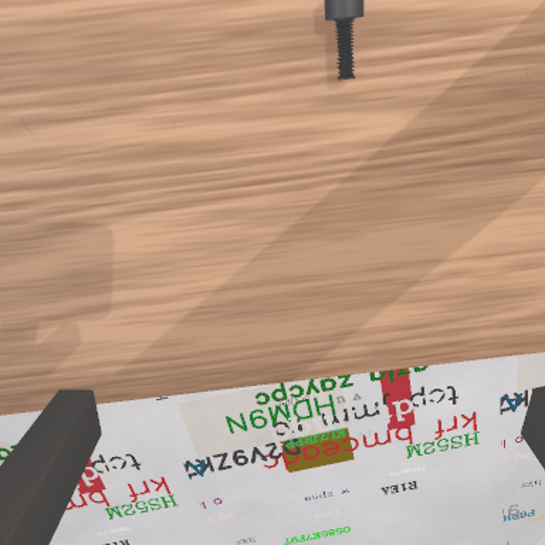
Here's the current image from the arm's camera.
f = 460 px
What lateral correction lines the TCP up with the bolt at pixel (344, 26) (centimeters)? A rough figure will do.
Seen from the wrist camera, the bolt at pixel (344, 26) is offset from the fingertips by 2 centimeters to the right.
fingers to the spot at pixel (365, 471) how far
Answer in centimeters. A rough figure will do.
Right now, the spot at pixel (365, 471) is 23 centimeters from the gripper tips.
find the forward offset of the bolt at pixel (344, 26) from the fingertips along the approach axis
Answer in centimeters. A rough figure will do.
Projected onto the approach axis, the distance from the fingertips to the bolt at pixel (344, 26) comes to 13 centimeters.
